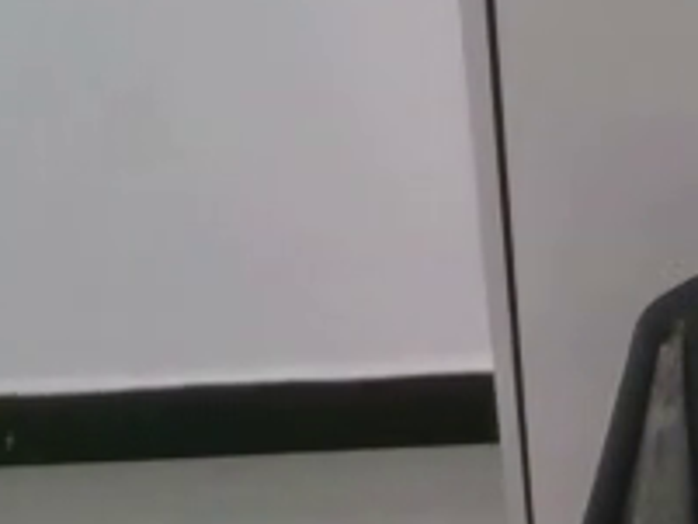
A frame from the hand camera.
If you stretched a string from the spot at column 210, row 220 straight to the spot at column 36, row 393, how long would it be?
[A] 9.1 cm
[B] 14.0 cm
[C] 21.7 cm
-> C
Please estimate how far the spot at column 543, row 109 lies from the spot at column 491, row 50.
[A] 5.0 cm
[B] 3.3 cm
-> B
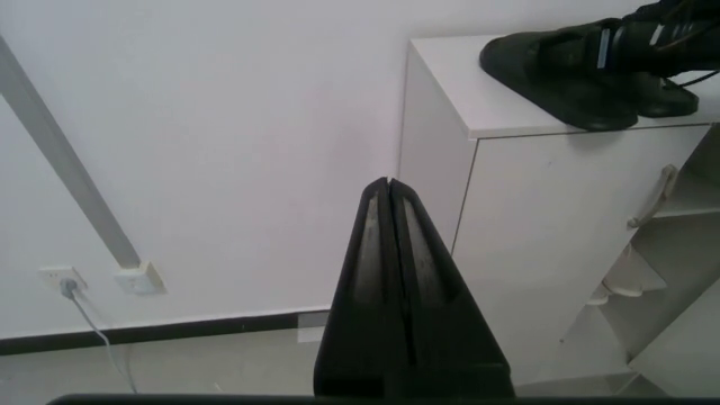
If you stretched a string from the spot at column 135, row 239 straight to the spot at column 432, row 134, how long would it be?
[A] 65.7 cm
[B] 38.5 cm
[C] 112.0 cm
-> A
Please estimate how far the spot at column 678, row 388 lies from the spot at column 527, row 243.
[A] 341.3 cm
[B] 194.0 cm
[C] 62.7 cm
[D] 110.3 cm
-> C
